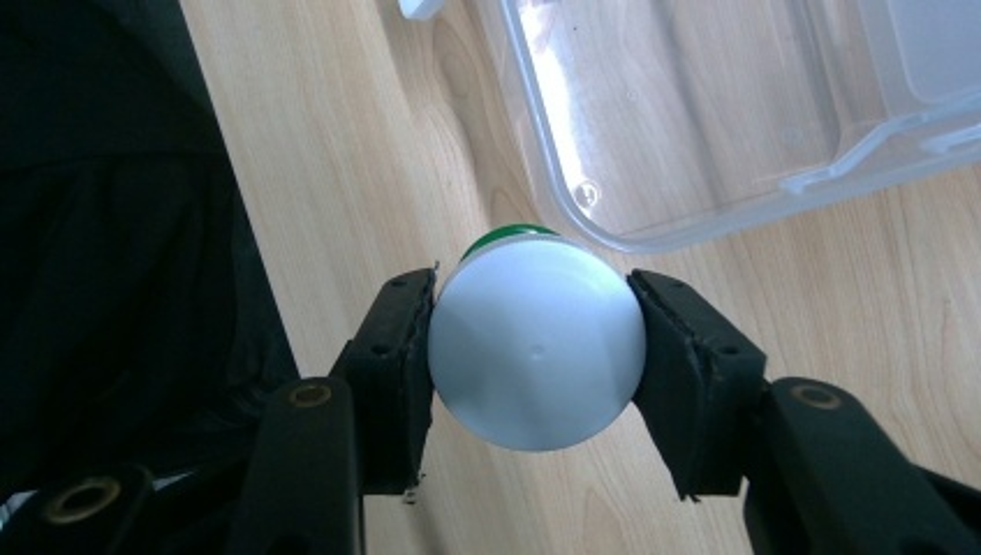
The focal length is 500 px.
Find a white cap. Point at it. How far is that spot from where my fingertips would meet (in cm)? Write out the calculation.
Where the fingertips would meet: at (529, 306), depth ~ 11.2 cm
White cap: at (535, 324), depth ~ 8.4 cm
Forward = object depth - fingertip depth = 8.4 - 11.2 = -2.8 cm
Right of the fingertips ~ -0.1 cm
Down from the fingertips ~ 0.1 cm
Total distance = sqrt(forward**2 + right**2 + down**2) = sqrt((-2.8)**2 + (-0.1)**2 + 0.1**2) = 2.8 cm
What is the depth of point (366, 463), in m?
0.075
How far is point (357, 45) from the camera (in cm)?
27.3
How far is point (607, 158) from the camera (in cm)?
27.7
